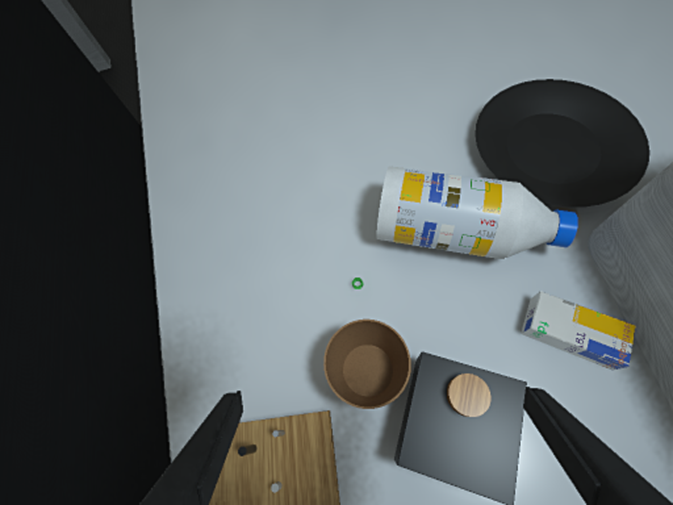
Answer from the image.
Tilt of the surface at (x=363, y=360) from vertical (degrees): 90
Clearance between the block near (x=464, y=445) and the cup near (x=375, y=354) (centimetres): 0.6
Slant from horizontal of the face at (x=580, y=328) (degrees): 0
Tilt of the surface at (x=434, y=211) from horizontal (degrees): 32
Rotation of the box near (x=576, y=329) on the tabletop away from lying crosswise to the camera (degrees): 25
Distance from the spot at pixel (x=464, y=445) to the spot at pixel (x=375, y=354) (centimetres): 9.4
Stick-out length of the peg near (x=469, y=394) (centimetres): 0.9
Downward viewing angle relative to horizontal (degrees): 65
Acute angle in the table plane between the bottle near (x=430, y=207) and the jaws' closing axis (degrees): 13
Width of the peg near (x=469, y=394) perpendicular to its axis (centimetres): 2.7
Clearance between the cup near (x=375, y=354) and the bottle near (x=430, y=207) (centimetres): 7.9
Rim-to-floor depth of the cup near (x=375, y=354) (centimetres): 4.7
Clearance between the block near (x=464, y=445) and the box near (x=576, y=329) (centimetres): 4.5
